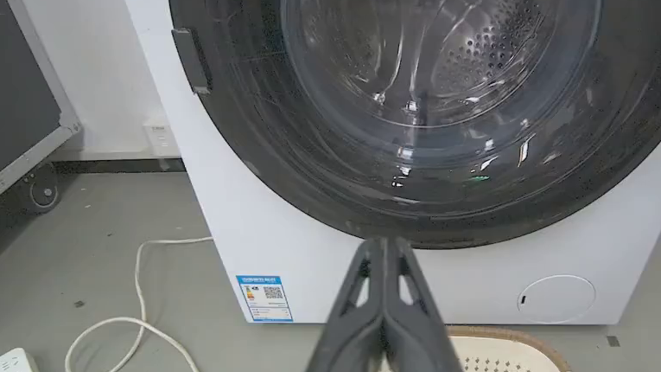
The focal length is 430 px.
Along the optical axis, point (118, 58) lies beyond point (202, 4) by 71.8 centimeters.
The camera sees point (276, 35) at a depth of 46.0 centimeters.
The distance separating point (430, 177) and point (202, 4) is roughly 28.5 centimeters.
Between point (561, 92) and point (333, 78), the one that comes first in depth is point (561, 92).
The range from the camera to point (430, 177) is 48.4 centimeters.
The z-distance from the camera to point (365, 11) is 46.0 centimeters.
